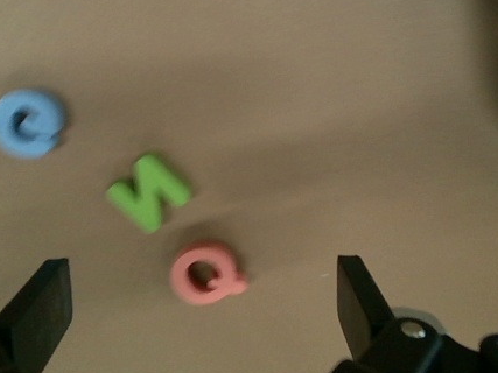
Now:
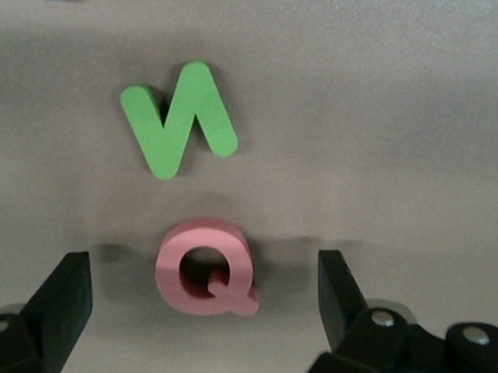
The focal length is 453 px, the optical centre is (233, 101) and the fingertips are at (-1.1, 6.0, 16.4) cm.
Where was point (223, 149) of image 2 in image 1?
[181, 199]
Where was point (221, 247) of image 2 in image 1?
[208, 258]
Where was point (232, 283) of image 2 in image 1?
[224, 276]
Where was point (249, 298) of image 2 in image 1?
[239, 281]
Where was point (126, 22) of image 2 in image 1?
[96, 151]
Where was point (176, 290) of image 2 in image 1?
[190, 293]
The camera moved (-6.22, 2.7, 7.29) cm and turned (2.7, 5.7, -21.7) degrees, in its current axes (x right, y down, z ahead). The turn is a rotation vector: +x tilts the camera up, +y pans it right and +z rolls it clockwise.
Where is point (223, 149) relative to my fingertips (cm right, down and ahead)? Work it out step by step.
Match in image 1: (181, 199)
Lens distortion: small
Corrected for the turn = (181, 199) rotated by (-2.7, -5.7, 21.7) degrees = (97, 188)
Disparity in x = 97 - 223 = -126 px
Pixels from centre = 97 - 233 = -136 px
Depth = (focal length * move right - pixels from centre * move ahead) / disparity = (453 * (-6.22) - (-136) * 7.29) / (-126) = (-2817.66 - (-991.44)) / (-126) = -1826.22 / (-126) = 14.5 cm
Right of the camera = (x - centre x) * depth / focal length = (223 - 233) * 14.5 / 453 = -0.3 cm
Down from the camera = (y - centre y) * depth / focal length = (149 - 101) * 14.5 / 453 = 1.5 cm
Offset = (right, down, depth) - fingertips = (-0.3, 1.5, 14.5) - (-1.1, 6.0, 16.4) = (0.8, -4.5, -1.9) cm
Would closing now pinch that exact spot? no
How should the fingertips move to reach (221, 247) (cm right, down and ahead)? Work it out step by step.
Match in image 1: (208, 258)
Lens distortion: small
Corrected for the turn = (208, 258) rotated by (-2.7, -5.7, 21.7) degrees = (100, 255)
Disparity in x = 100 - 221 = -121 px
Pixels from centre = 100 - 233 = -133 px
Depth = (focal length * move right - pixels from centre * move ahead) / disparity = (453 * (-6.22) - (-133) * 7.29) / (-121) = (-2817.66 - (-969.57)) / (-121) = -1848.09 / (-121) = 15.3 cm
Right of the camera = (x - centre x) * depth / focal length = (221 - 233) * 15.3 / 453 = -0.4 cm
Down from the camera = (y - centre y) * depth / focal length = (247 - 101) * 15.3 / 453 = 4.9 cm
Offset = (right, down, depth) - fingertips = (-0.4, 4.9, 15.3) - (-1.1, 6.0, 16.4) = (0.7, -1.1, -1.1) cm
Would closing now pinch that exact spot? maybe
